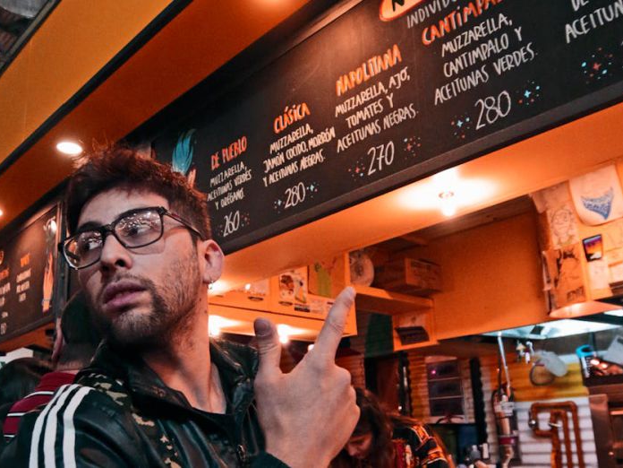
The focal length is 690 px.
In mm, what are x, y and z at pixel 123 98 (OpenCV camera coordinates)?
(-891, -645, 3213)

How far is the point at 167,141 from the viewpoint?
336 cm

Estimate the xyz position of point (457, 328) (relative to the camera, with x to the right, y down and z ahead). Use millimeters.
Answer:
(1208, 783, 5781)

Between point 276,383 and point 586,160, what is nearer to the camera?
point 276,383

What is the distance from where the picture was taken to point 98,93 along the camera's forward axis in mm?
3153

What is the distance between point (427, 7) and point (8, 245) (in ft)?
13.2

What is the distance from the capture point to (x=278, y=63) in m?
2.76

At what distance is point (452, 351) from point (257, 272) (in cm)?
345

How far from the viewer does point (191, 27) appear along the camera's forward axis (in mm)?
2678

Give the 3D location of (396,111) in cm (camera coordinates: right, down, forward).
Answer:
(27, -39, 223)

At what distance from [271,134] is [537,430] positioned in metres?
4.32

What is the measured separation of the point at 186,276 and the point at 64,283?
3073 mm

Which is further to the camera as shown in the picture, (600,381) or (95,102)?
(600,381)

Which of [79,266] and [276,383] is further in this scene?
[79,266]

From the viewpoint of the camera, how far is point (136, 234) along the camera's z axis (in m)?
1.30

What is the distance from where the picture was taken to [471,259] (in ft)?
19.1

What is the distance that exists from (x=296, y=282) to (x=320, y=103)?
2.59m

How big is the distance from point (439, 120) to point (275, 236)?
800 mm

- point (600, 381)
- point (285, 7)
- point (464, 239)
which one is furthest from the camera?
point (464, 239)

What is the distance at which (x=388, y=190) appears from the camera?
2.19 m

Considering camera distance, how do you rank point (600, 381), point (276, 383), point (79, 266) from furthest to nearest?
point (600, 381) > point (79, 266) > point (276, 383)

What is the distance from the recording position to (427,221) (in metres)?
2.62

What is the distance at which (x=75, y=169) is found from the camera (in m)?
1.46
